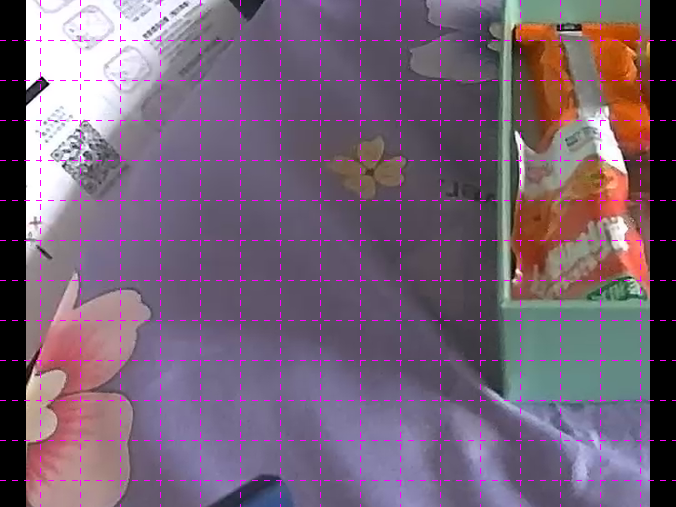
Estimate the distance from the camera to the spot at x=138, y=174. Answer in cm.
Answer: 39.9 centimetres
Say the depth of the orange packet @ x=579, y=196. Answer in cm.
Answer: 27.1 centimetres
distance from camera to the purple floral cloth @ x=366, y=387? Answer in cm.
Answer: 26.4 centimetres
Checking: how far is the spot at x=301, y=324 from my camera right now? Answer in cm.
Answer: 29.2 centimetres
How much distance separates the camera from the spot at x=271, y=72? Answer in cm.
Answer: 42.7 centimetres
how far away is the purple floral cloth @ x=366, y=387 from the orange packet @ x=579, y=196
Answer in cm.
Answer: 11.3 centimetres
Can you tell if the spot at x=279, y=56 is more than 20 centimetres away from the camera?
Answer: Yep
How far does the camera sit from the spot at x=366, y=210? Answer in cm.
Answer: 32.6 centimetres
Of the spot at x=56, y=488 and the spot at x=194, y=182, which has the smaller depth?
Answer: The spot at x=56, y=488
